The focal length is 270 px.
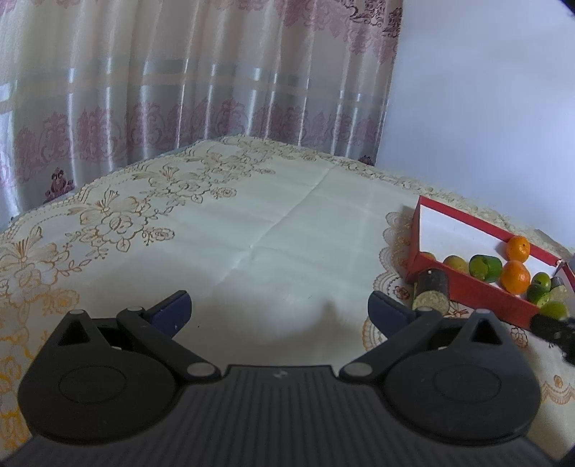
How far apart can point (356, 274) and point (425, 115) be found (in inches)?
43.04

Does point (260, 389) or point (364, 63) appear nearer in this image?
point (260, 389)

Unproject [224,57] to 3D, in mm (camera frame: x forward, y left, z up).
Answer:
(648, 161, 492)

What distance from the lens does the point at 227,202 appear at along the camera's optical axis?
322 millimetres

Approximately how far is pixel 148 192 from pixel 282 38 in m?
0.732

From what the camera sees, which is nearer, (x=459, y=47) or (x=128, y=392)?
(x=128, y=392)

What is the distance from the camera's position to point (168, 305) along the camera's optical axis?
0.109 m

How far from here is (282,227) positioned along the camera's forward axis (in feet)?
0.960

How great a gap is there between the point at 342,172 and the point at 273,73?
19.99 inches

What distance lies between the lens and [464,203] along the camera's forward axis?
0.487m

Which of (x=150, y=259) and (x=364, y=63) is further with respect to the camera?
(x=364, y=63)

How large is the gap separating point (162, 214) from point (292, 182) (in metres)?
0.210

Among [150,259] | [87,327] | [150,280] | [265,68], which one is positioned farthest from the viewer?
[265,68]

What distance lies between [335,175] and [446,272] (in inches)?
11.77

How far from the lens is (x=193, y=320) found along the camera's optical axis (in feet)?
0.561

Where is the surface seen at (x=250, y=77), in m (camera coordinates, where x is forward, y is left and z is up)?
(0.692, 0.087, 0.441)

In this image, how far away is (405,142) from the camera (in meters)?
1.108

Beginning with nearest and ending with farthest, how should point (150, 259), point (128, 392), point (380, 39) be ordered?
point (128, 392)
point (150, 259)
point (380, 39)

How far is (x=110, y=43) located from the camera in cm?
38.5

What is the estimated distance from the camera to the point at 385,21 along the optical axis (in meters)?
0.887

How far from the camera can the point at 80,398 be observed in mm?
38

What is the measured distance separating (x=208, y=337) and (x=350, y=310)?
110 mm

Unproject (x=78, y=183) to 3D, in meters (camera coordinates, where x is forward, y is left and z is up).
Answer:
(0.548, 0.524, 0.116)
